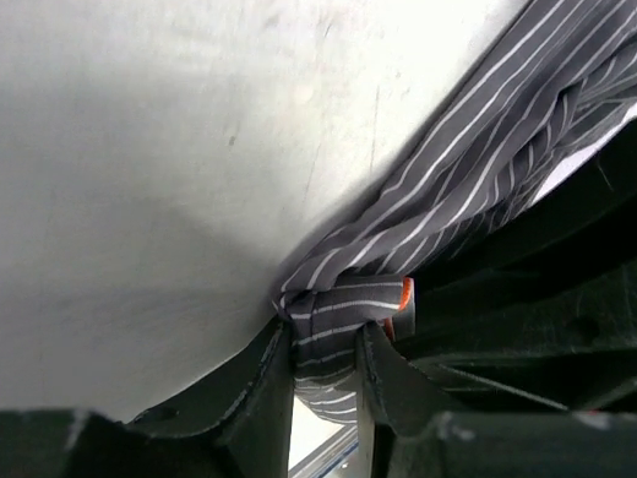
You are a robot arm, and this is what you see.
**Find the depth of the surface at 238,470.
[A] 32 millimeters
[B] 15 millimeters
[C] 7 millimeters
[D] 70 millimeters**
[D] 70 millimeters

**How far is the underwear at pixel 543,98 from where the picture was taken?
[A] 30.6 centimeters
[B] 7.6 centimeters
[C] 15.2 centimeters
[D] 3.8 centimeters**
[C] 15.2 centimeters

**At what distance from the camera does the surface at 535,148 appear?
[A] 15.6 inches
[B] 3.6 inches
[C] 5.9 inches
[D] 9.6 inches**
[C] 5.9 inches

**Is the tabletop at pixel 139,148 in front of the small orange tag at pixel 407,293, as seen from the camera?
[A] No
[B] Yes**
[B] Yes

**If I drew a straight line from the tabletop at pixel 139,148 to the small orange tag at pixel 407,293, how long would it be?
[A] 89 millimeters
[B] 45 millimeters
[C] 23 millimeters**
[A] 89 millimeters

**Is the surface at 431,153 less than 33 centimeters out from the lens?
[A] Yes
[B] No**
[A] Yes

